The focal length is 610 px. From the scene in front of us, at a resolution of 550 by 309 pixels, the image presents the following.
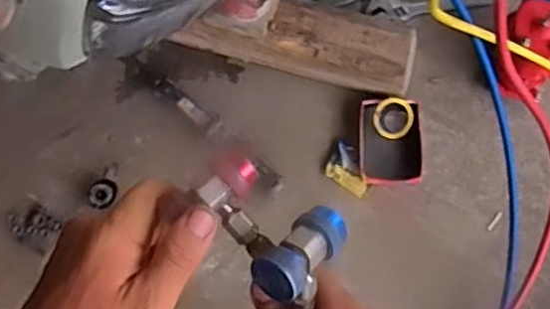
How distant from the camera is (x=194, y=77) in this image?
1550 mm

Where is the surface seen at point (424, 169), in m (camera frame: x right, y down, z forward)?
(0.357, 0.036, 1.411)

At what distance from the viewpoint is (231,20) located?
1.393 m

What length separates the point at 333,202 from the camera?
1431mm

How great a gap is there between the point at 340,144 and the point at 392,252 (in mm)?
286

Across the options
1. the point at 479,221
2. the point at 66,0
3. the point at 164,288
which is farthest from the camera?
the point at 479,221

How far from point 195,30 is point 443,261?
786mm

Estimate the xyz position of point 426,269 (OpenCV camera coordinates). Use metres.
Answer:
(0.349, 0.266, 1.352)

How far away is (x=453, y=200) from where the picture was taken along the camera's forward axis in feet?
4.577

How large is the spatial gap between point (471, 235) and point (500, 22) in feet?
2.980

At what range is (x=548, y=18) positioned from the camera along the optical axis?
4.098 feet

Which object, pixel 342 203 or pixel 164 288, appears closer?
pixel 164 288

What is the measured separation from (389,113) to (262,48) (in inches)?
13.28

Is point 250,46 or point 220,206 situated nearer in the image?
point 220,206

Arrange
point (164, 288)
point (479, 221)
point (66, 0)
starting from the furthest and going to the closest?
1. point (479, 221)
2. point (66, 0)
3. point (164, 288)

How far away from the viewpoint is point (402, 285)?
53.08 inches

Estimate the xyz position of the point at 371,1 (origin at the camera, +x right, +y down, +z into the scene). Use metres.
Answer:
(0.251, -0.391, 1.551)

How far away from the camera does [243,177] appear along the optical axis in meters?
0.355

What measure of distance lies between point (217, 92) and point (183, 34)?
0.157 metres

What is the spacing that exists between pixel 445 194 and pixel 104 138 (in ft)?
2.751

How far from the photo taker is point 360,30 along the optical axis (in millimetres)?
1395

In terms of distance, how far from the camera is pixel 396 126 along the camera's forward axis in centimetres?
142.5

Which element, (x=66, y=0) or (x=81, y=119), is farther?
(x=81, y=119)
